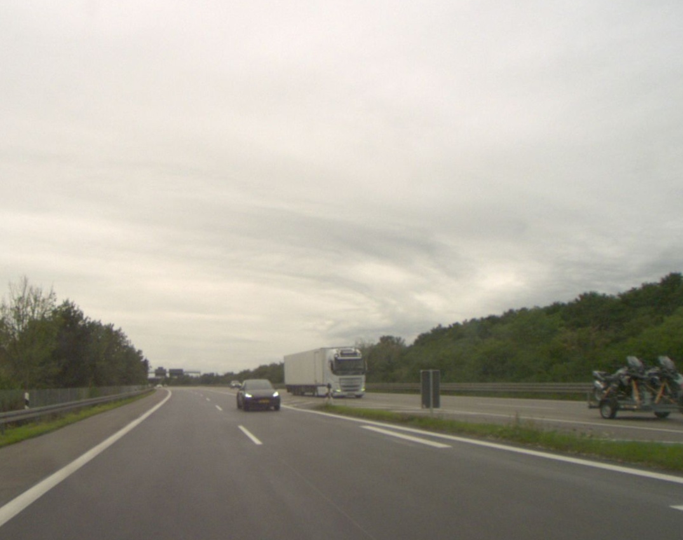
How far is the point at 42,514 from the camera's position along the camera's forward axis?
20.9 ft

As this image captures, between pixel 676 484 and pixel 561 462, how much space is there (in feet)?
6.77

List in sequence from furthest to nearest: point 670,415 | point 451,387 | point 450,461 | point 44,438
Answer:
point 451,387, point 670,415, point 44,438, point 450,461

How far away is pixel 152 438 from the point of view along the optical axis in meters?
15.8

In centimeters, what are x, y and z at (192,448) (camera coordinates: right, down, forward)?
(-361, 427, 1335)

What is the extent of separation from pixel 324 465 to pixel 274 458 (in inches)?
66.6

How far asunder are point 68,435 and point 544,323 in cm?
4224

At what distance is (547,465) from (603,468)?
0.83m

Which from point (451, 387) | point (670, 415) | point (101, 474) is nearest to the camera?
point (101, 474)

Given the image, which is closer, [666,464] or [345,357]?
[666,464]

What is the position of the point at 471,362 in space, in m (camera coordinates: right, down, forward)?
(9.81, 7.53, 49.64)

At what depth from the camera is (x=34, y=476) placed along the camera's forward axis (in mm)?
9252

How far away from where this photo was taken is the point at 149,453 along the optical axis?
12.5 m

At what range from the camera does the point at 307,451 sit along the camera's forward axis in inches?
495

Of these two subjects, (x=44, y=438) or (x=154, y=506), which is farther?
(x=44, y=438)

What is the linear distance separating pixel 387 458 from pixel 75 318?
42400 millimetres

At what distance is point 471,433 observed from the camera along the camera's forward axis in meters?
15.3

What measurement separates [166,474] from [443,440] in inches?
307

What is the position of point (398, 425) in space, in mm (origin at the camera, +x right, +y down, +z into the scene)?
(1773, 5051, 19438)

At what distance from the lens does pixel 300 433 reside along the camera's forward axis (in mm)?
16911

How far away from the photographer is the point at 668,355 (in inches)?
1312

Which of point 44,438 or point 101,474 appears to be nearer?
point 101,474

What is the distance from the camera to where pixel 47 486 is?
8234 mm
